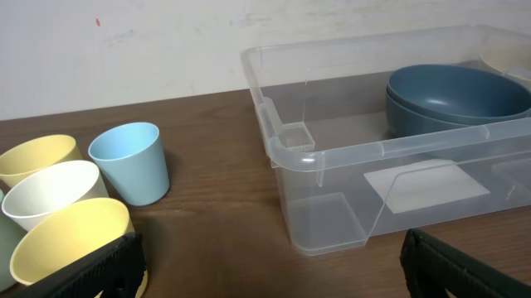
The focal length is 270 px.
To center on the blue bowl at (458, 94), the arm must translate right.
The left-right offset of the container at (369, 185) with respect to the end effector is eight centimetres right.
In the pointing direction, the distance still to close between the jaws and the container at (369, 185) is eleven centimetres.
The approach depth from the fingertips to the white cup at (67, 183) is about seventeen centimetres.
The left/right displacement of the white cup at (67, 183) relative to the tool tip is twenty-one centimetres left.
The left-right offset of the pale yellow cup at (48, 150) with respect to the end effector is twenty-six centimetres left.
